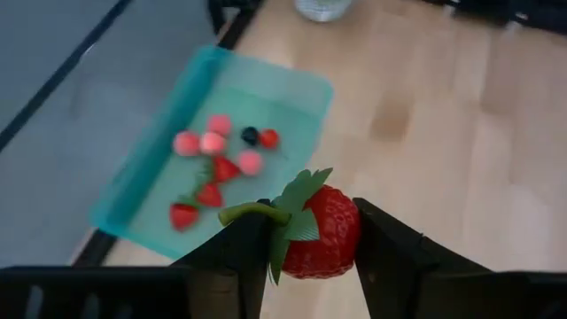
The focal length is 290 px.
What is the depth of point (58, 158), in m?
1.254
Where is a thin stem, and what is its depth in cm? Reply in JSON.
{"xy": [260, 207], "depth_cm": 9.5}
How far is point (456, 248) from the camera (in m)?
0.333
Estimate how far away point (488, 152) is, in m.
0.384
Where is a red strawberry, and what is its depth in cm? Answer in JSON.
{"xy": [183, 213], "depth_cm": 32.4}
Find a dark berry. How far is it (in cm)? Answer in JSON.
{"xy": [251, 136], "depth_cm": 37.3}
